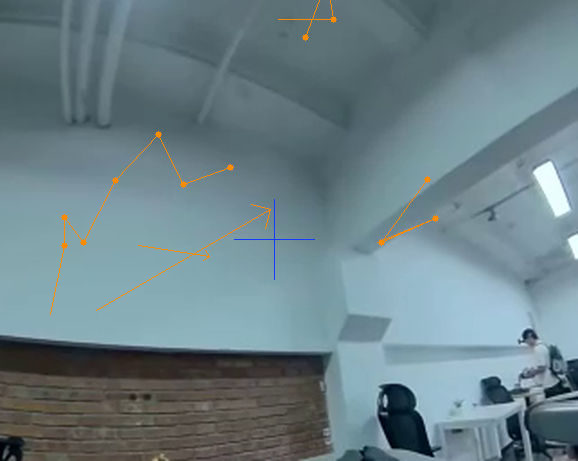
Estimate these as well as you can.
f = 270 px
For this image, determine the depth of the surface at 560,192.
2.12 m.
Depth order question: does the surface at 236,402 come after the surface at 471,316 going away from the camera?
Nope.
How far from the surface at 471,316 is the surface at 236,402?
2.81 m.
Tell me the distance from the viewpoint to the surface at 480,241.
3.38 m.
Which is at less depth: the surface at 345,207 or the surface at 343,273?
The surface at 343,273.
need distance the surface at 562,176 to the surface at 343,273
2.96 m.
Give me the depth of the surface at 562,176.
2.25 m.
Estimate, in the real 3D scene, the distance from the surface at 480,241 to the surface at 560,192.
1.42 m.
